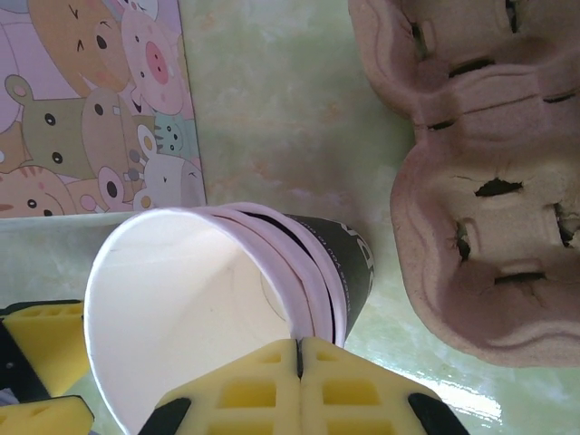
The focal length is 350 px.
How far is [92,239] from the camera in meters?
0.33

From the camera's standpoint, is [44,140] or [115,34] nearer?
[44,140]

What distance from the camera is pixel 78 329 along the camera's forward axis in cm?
20.7

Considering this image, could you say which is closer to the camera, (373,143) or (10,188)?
(10,188)

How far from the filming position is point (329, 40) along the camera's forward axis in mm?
234

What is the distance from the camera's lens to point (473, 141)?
0.15m

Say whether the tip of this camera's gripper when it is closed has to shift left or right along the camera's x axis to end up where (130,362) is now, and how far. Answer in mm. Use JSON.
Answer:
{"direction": "left", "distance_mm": 66}

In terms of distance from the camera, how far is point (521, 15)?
179 millimetres

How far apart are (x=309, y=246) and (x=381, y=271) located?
119 mm

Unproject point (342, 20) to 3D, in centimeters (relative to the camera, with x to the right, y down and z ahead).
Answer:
(3.3, -13.0, 23.1)

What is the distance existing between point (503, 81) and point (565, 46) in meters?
0.03

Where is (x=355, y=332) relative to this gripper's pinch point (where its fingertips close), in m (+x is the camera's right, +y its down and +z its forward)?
(0.042, 0.042, 0.149)

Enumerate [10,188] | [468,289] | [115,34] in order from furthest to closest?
1. [115,34]
2. [468,289]
3. [10,188]

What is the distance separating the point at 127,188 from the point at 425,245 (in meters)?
0.16

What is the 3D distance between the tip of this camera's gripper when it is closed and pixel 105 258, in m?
0.08

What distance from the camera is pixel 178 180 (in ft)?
0.81

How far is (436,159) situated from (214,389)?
0.468 ft

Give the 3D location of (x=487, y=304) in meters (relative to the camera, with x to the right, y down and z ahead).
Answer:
(0.095, 0.042, 0.171)

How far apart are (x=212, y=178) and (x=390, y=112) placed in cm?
13.9

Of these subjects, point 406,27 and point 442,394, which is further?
point 442,394

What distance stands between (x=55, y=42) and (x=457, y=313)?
0.757 feet

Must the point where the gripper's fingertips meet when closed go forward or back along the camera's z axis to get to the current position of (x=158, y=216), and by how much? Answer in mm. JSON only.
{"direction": "forward", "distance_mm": 20}

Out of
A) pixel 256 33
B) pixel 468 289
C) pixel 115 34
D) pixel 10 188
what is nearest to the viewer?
pixel 10 188

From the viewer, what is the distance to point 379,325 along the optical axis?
235mm

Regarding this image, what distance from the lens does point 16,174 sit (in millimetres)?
147

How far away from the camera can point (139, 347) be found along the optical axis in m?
0.14

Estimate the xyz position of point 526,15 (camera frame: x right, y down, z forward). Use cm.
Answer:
(11.8, -10.2, 17.7)
